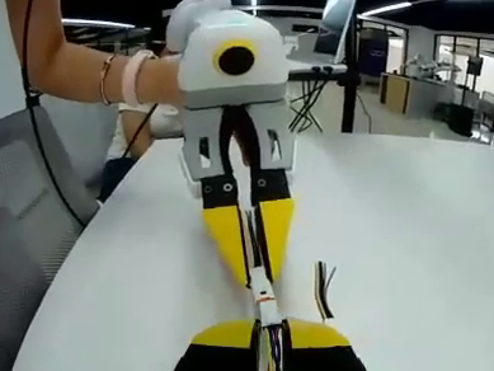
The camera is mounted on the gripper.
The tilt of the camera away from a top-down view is 62 degrees.
